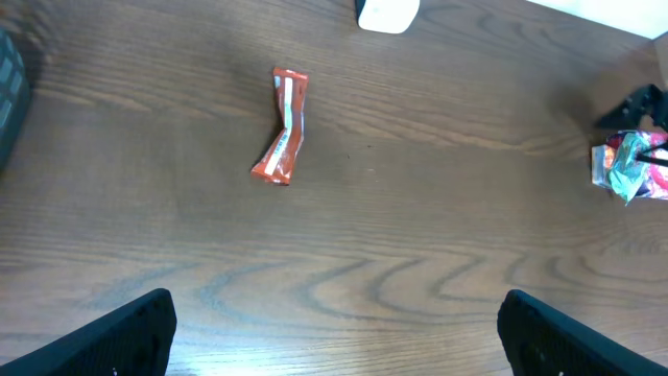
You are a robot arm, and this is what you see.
1. Is pixel [6, 43] nearer than 0.5 meters to the camera or not?
yes
2. Give me the range from the camera to pixel [547, 118].
0.644 meters
3. Say the depth of pixel [213, 62].
0.455 meters
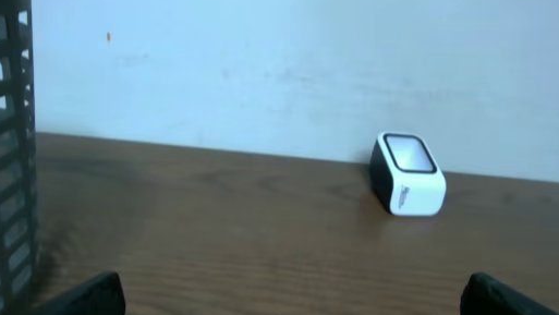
4. Is pixel [451, 107] nearer than 1.2 meters to the camera or not?
yes
5. Give me the range from the camera to pixel [404, 221].
0.514 meters
6. Say the depth of pixel [541, 239].
0.522 meters
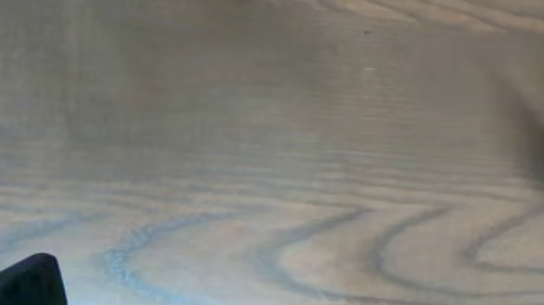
7. Is pixel [112, 36] nearer than 0.7 meters to the camera or not?
yes
8. Give me the range from the camera to pixel [526, 106].
0.521 meters
9. Say the depth of pixel [362, 49].
0.484 meters
